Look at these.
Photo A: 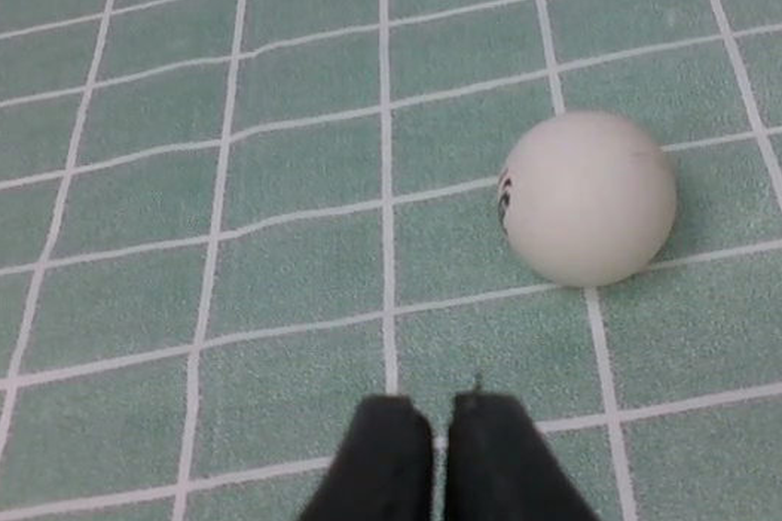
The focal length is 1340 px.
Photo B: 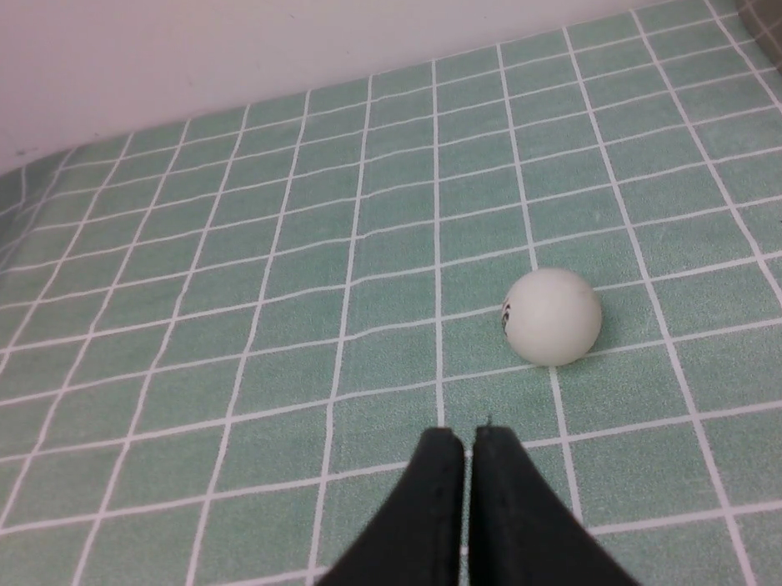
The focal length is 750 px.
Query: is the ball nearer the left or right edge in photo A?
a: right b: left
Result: a: right
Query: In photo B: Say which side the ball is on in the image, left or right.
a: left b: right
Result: b: right
